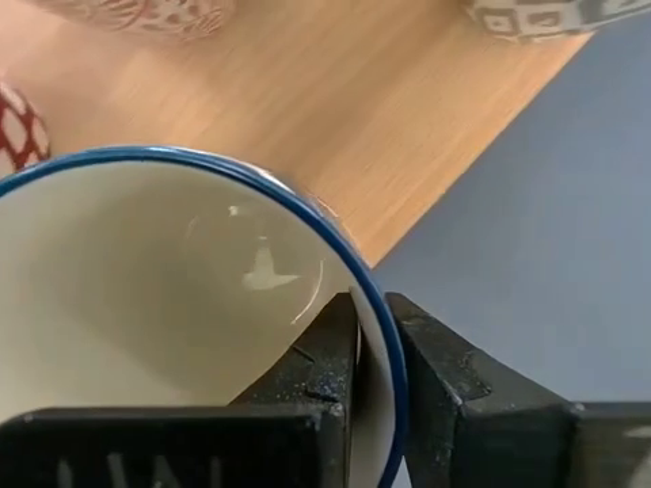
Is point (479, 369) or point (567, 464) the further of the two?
point (479, 369)

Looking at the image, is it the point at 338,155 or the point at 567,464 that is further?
the point at 338,155

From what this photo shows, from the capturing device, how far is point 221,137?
0.575 ft

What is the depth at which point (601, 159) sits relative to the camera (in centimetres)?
21.1

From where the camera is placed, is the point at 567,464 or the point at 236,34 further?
the point at 236,34

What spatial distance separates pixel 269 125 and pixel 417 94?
5.8 cm

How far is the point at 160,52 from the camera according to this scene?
172 millimetres

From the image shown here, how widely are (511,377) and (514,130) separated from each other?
0.586 ft

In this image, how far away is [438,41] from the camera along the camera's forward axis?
0.163 meters

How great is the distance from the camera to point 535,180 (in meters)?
0.216

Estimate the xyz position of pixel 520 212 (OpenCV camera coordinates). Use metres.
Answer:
(0.098, -0.016, 0.218)

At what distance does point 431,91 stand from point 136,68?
0.115 meters

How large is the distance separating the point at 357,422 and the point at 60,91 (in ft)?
0.562

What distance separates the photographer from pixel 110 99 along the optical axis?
176mm

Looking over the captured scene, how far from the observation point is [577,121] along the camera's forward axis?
0.210m

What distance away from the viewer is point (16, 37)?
0.174 meters

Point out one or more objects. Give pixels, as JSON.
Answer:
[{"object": "blue-rimmed mug", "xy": [109, 312]}]

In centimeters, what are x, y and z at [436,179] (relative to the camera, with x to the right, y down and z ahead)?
(4.3, -2.5, 17.2)
